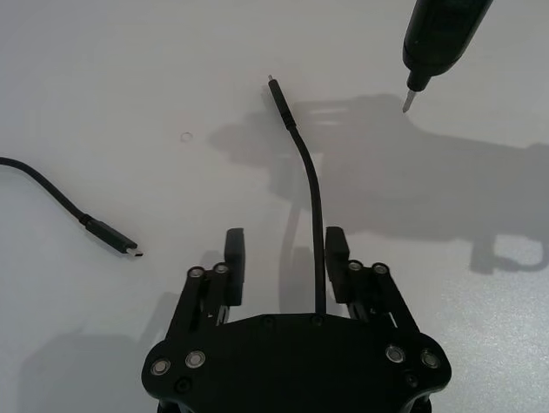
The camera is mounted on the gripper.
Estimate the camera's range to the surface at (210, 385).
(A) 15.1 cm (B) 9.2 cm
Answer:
B
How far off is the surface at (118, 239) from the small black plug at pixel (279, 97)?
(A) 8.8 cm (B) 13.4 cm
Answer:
B
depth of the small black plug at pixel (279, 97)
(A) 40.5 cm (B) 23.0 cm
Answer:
B
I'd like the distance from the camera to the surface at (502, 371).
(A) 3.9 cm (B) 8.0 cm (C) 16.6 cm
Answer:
C
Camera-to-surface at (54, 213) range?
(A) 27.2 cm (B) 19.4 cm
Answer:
B
